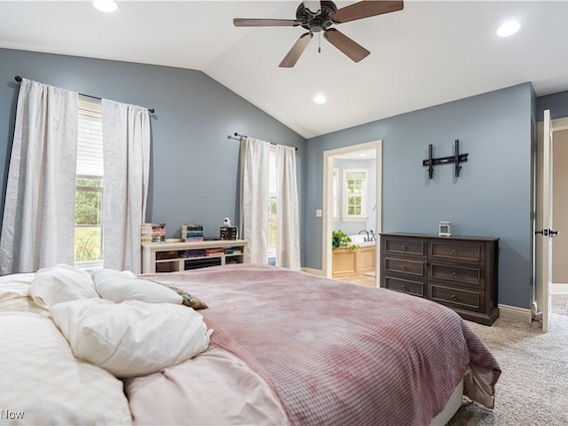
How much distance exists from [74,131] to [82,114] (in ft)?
0.96

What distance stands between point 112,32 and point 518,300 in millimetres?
4964

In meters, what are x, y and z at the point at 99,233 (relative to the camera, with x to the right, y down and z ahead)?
(-2.09, 0.24, 3.39)

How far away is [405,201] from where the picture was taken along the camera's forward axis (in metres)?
4.16

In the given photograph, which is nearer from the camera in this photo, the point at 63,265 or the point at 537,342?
the point at 63,265

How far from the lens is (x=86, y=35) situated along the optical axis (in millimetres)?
2846

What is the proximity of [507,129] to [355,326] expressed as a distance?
3.25 metres

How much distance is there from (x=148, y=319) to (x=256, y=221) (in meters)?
3.66

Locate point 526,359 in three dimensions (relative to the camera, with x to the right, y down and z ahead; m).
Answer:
(1.94, 1.17, 2.35)

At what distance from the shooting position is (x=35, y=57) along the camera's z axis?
9.79ft

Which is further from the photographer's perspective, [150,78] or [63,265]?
[150,78]

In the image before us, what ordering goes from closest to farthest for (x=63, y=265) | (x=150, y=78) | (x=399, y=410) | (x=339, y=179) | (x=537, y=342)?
(x=399, y=410), (x=63, y=265), (x=537, y=342), (x=150, y=78), (x=339, y=179)

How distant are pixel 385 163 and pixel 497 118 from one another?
144cm

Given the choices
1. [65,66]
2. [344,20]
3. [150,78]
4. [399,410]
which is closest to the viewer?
[399,410]

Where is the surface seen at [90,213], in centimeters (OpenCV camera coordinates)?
(-217, 1, 336)

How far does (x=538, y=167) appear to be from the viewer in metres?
3.26

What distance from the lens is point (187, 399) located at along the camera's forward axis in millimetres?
747

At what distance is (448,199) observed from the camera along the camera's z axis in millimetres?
3719

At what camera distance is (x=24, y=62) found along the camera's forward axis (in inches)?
115

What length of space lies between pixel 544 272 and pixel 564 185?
2687mm

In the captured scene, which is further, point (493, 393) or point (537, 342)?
point (537, 342)

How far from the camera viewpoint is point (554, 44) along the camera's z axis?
265 cm

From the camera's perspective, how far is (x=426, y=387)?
1276 millimetres
